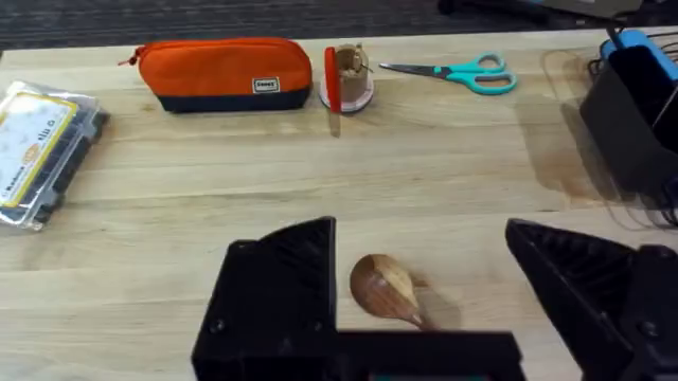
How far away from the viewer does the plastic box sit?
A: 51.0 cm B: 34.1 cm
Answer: A
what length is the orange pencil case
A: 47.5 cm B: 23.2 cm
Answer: B
